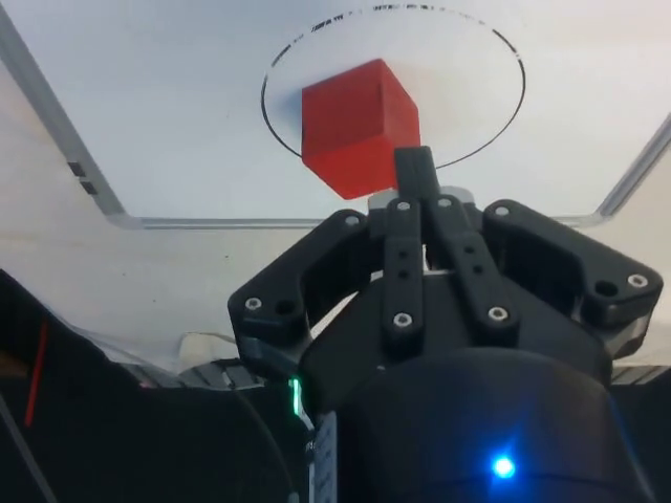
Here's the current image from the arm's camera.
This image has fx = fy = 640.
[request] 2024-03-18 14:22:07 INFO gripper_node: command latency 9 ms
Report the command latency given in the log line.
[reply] 9 ms
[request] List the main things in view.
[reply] red cube, whiteboard, drawn circle, black gripper
[request] How far is the thin black drawn circle near (279, 130) from where the picture was taken?
[reply] Roughly 0.395 metres.
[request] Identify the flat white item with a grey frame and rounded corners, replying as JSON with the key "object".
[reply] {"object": "whiteboard"}
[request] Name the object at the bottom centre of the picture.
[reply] a black robot gripper
